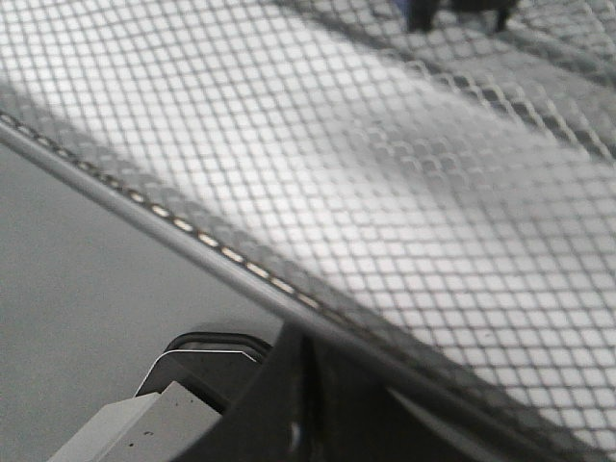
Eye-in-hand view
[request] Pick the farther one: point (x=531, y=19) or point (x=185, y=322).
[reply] point (x=185, y=322)
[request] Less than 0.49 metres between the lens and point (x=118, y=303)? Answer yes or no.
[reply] no
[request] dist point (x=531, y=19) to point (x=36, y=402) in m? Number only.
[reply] 1.203
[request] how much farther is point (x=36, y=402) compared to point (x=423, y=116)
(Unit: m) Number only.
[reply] 0.866
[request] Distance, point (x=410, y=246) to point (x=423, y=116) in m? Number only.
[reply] 0.051
